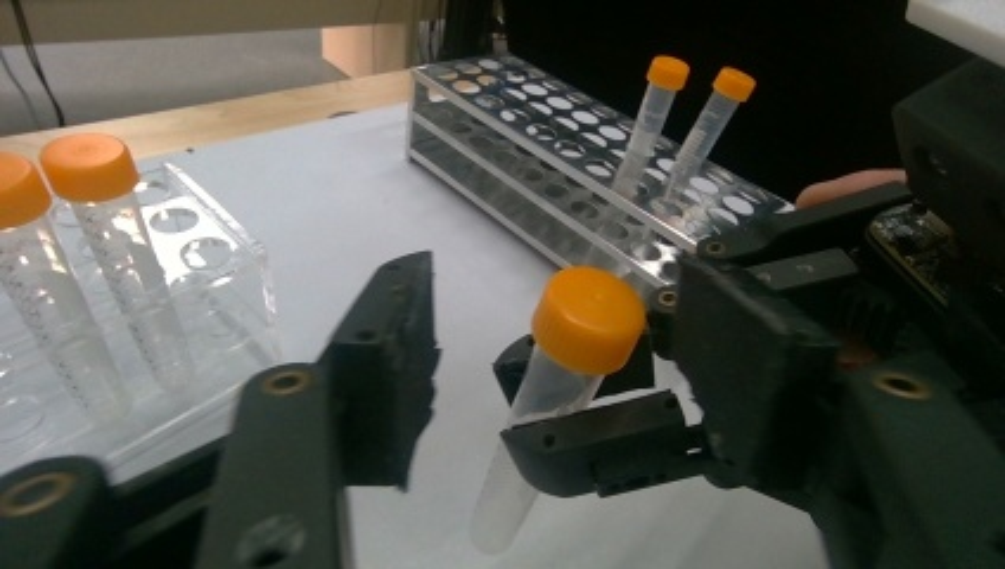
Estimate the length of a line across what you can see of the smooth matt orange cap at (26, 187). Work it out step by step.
Actual size ≈ 1.6 cm
Edge pixels: (26, 160), (26, 221)
Size in pixels = 221 - 160 = 61 px
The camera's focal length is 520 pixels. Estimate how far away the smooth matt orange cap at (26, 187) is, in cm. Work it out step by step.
Distance from the camera = focal length · actual size / size in pixels = 520 · 1.6 / 61 = 13.6 cm
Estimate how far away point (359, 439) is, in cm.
7.7
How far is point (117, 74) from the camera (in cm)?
174.6
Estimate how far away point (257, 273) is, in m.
0.201
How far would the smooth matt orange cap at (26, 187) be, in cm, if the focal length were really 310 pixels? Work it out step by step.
Distance from the camera = focal length · actual size / size in pixels = 310 · 1.6 / 61 = 8.1 cm
